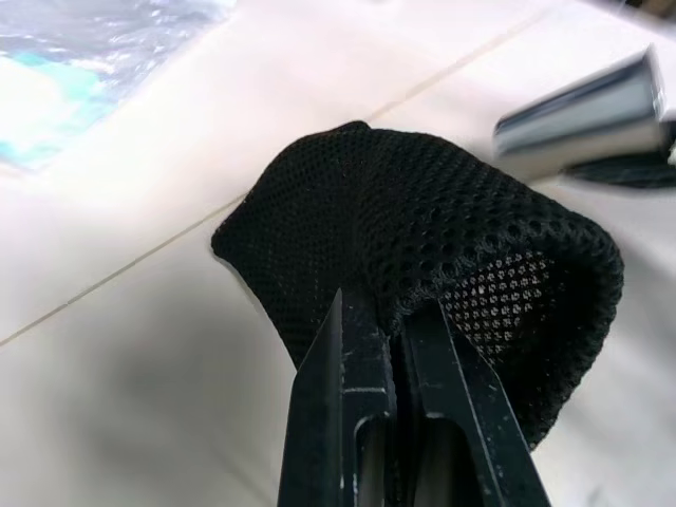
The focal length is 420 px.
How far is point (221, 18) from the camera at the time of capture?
0.363 meters

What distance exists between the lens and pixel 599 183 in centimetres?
21.8

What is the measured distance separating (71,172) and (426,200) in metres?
0.223

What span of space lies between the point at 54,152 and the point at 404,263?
248mm

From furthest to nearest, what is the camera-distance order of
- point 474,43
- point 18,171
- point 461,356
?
point 474,43 → point 18,171 → point 461,356

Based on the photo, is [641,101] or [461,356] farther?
[641,101]

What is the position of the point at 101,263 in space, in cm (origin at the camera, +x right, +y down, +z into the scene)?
(-11.2, 0.4, 19.6)

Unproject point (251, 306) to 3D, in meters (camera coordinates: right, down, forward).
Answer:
(-0.040, 0.024, 0.192)

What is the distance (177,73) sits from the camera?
0.302m

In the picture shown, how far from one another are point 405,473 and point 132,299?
16.2 centimetres

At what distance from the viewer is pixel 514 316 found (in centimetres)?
9.9

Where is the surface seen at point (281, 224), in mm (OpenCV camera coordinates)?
(-22, -12, 160)

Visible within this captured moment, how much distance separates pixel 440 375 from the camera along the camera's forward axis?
6.1 cm

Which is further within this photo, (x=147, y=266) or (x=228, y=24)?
(x=228, y=24)

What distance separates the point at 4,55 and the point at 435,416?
13.88 inches

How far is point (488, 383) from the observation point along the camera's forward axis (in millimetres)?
63

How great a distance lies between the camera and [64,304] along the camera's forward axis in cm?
18.1

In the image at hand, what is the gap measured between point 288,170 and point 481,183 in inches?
3.61

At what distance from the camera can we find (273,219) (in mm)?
165

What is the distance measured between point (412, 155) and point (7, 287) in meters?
0.185

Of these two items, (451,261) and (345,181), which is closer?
(451,261)

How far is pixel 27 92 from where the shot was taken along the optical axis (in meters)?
0.256

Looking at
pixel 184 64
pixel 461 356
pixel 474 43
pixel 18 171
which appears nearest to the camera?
pixel 461 356
